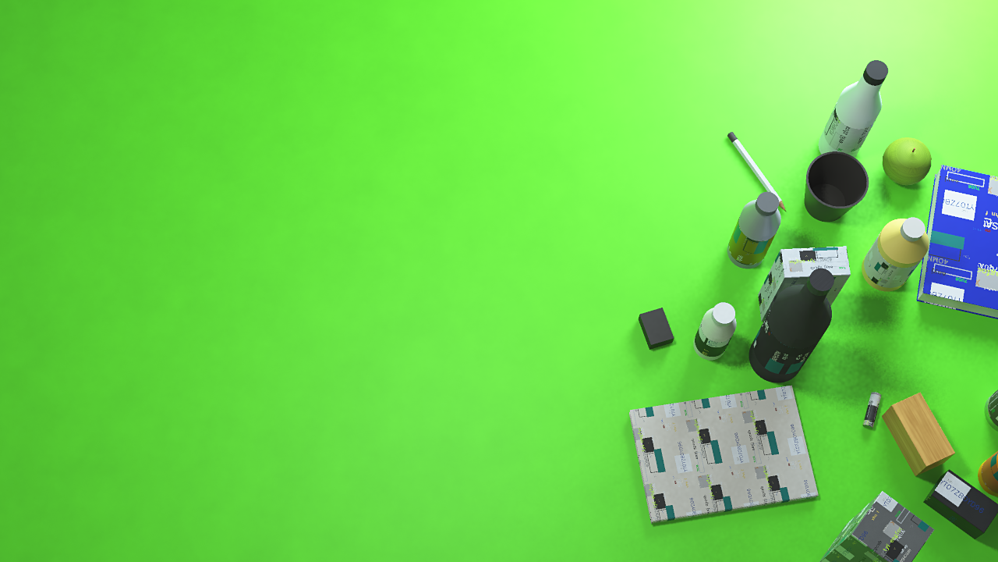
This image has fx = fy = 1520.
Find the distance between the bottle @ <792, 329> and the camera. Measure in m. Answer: 1.94
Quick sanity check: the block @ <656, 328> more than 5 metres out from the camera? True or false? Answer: False.
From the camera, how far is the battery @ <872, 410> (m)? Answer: 2.09
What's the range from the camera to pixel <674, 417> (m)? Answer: 2.09
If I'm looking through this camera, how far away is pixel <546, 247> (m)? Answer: 2.19
